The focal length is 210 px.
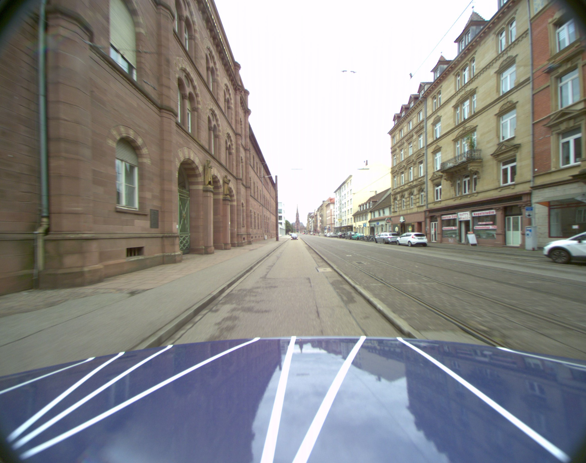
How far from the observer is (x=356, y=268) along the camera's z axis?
8.61 meters

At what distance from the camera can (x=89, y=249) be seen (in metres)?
5.81

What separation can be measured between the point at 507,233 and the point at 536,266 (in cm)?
1029

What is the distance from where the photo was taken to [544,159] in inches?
535

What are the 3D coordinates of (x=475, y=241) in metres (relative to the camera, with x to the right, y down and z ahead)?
(16.40, 0.65, 18.59)

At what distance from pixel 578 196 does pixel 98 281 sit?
888 inches

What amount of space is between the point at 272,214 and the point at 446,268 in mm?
54645

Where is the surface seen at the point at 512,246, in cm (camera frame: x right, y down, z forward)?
(1636, 91, 1541)

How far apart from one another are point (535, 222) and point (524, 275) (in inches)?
467

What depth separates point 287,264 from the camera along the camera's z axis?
11.0 metres

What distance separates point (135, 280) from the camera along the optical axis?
7.04m

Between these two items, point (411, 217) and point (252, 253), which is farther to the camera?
point (411, 217)

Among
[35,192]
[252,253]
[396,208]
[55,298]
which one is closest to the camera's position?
[55,298]

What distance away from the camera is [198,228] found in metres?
13.8

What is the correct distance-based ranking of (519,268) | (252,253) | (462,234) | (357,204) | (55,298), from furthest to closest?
(357,204), (462,234), (252,253), (519,268), (55,298)

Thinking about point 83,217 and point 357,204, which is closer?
point 83,217

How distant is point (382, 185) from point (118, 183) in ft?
202

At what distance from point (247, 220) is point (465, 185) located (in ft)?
83.0

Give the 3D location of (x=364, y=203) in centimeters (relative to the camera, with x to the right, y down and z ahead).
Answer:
(2014, -878, 5914)

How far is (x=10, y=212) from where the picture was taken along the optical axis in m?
5.01

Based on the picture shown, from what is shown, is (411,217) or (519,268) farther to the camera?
(411,217)

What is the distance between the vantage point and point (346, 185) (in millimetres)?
65593

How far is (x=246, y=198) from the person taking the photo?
2623 cm
